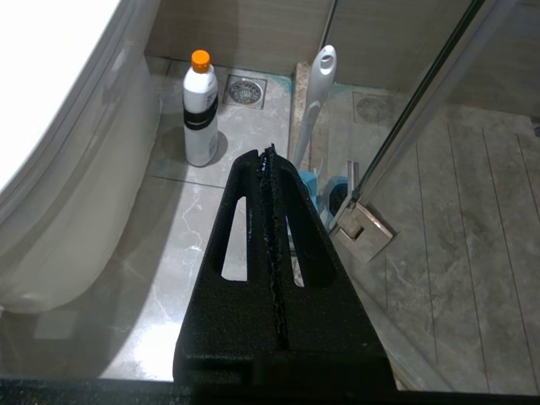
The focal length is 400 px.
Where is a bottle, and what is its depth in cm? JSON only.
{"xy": [200, 86], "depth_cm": 65.7}
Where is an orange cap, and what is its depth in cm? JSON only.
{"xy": [200, 56], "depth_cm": 64.0}
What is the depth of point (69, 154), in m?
0.394
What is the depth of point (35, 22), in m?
0.418
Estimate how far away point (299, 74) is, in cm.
91.3
